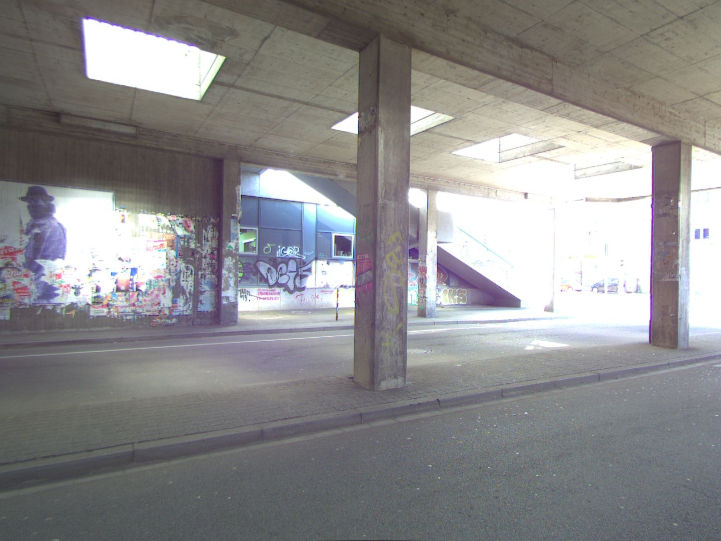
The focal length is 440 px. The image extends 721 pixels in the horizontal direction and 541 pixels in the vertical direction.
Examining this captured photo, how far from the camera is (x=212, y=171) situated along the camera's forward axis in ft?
40.7

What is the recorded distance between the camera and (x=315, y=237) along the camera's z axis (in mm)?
17793

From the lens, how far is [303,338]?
33.2 ft

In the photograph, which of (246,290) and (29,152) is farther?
(246,290)

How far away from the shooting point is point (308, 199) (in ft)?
57.6

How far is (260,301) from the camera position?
16.7 metres

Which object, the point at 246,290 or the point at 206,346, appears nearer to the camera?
the point at 206,346

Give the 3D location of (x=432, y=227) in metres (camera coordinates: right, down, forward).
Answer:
(2.61, -1.47, 16.00)

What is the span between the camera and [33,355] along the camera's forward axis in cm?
786

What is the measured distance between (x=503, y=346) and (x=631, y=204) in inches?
1884

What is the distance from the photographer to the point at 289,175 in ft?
56.1

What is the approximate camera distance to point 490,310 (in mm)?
17486

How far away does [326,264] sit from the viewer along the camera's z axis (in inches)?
706

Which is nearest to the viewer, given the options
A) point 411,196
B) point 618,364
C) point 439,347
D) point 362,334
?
point 362,334

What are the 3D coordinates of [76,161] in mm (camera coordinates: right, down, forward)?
(-6764, -2491, 10829)

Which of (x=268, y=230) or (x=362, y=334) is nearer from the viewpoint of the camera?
(x=362, y=334)

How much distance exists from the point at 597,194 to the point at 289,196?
1317 centimetres

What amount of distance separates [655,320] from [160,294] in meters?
11.7

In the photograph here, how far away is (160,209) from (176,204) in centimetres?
44

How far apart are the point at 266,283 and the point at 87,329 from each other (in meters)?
6.80

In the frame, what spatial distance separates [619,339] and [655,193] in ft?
9.96

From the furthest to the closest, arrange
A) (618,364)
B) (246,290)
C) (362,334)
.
(246,290) → (618,364) → (362,334)

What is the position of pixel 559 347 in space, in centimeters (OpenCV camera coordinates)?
(371, 138, 814)
